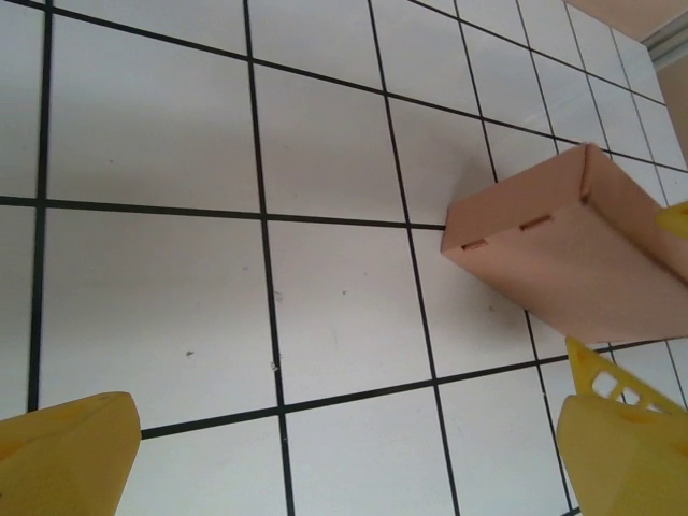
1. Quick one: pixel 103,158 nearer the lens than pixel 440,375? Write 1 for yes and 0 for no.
1
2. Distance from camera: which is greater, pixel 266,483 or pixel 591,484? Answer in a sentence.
Comparing pixel 266,483 with pixel 591,484, the object at greater depth is pixel 266,483.
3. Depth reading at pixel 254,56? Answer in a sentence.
Looking through the camera, pixel 254,56 is about 256 millimeters away.
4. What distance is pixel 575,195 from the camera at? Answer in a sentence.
From the lens, pixel 575,195 is about 209 millimeters away.
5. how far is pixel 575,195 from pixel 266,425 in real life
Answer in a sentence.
Taking depth into account, pixel 266,425 and pixel 575,195 are 188 millimeters apart.
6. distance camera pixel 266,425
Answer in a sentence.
The range from the camera to pixel 266,425 is 201 millimeters.
